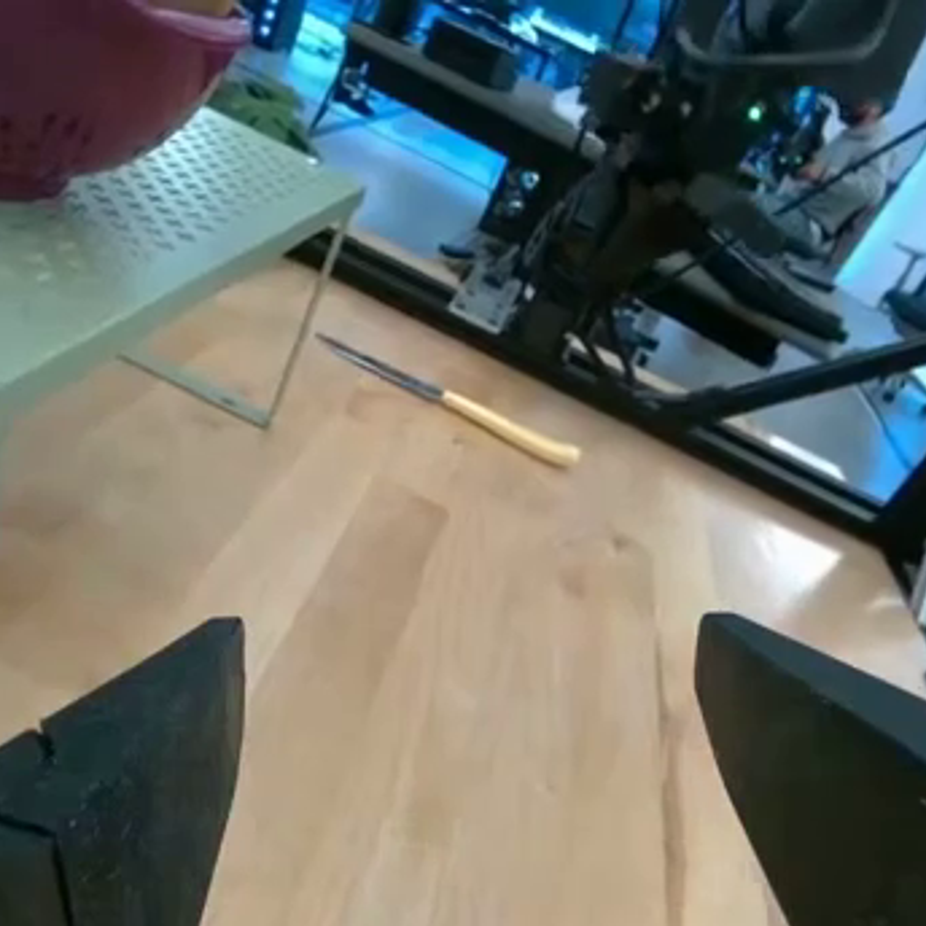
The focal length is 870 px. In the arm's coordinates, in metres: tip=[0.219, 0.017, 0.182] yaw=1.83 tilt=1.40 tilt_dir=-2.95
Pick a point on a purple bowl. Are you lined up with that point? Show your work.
Purple bowl: at (6, 95)
Spot straight below the gripper: below the image
Offset right in the image: about -0.116 m
Offset up in the image: about 0.154 m
Image right, in the arm's axes = (cos(yaw), sin(yaw)) = (cos(1.83), sin(1.83)) = (-0.256, 0.967)
Image up, in the arm's axes = (-sin(yaw), cos(yaw)) = (-0.967, -0.256)
Move = offset right * image right + offset up * image up = -0.116 * (-0.256, 0.967) + 0.154 * (-0.967, -0.256) = (-0.119, -0.152) m
Goal = tip + move = (0.219, 0.017) + (-0.119, -0.152) = (0.100, -0.135) m
Length of the move = sqrt((-0.119)^2 + (-0.152)^2) = 0.193 m
Lined up (within 0.02 m)? 0.193 >= 0.02, so no
